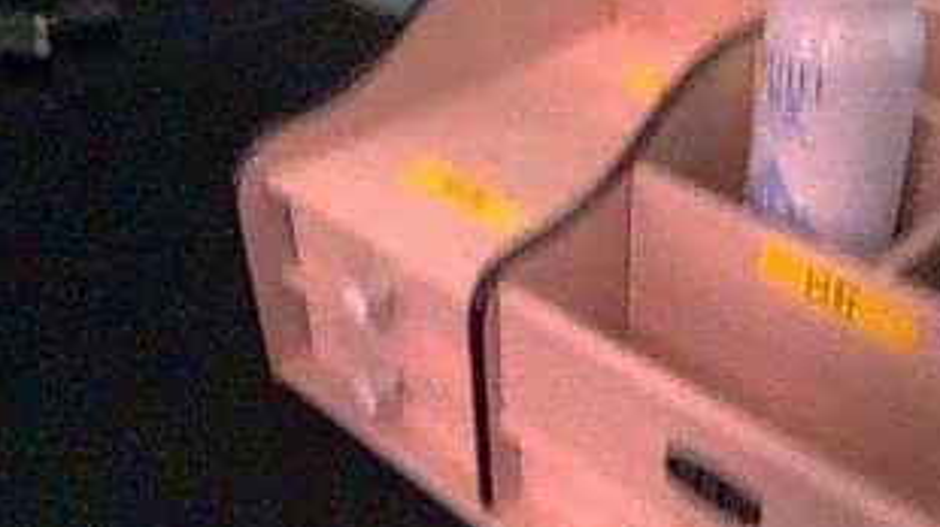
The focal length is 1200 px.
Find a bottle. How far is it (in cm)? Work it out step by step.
Location: (841, 65)
Endpoints: (761, 49), (920, 70)
Size in the image = sqrt((920 - 761)^2 + (70 - 49)^2) = 160 px
Actual size ≈ 4.3 cm
Depth = focal length * actual size / size in the image = 1200 * 4.3 / 160 = 32.2 cm
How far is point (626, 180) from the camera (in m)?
0.36
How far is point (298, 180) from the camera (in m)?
0.39
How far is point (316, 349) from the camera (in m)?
0.43
